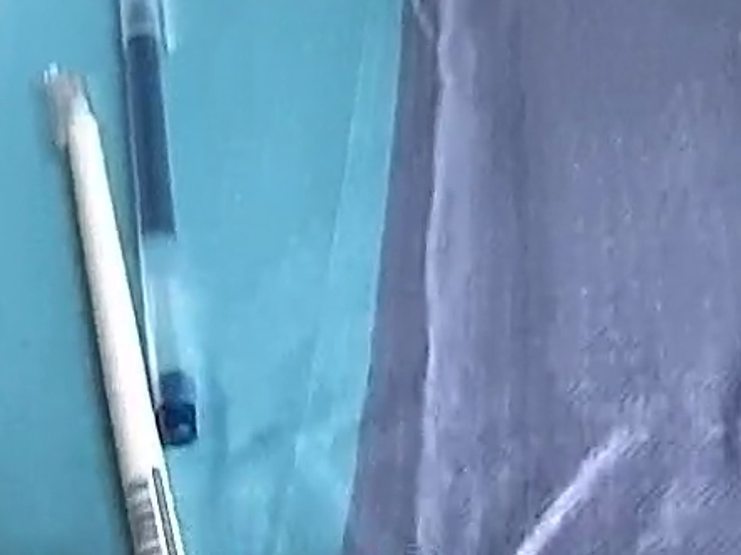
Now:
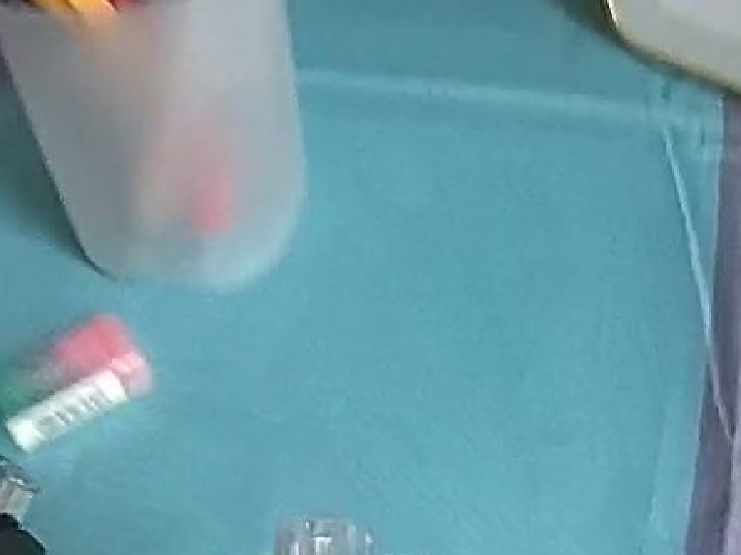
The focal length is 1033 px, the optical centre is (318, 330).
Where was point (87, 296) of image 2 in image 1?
out of view
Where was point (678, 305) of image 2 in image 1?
out of view
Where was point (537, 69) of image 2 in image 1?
out of view
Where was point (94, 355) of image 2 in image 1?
out of view
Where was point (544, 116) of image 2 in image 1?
out of view
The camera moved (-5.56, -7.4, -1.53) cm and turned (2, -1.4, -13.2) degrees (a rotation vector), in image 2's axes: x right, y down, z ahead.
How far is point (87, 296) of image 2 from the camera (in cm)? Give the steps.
Same point in image 1: out of view, so can't triangulate
Estimated depth: about 28.9 cm
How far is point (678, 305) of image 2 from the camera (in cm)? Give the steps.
Same point in image 1: out of view, so can't triangulate
Estimated depth: about 26.4 cm
